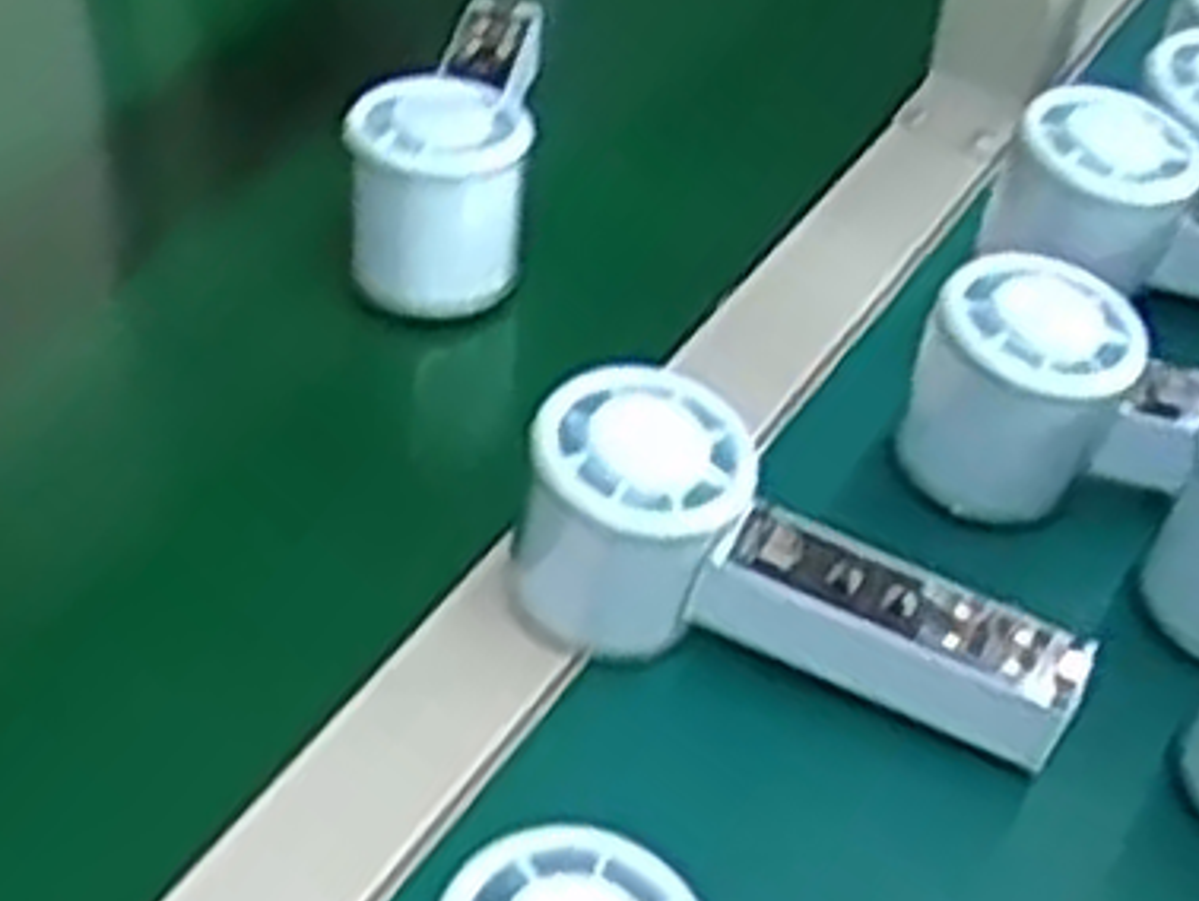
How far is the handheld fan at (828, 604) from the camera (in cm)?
53.5
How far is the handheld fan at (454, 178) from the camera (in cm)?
69.0
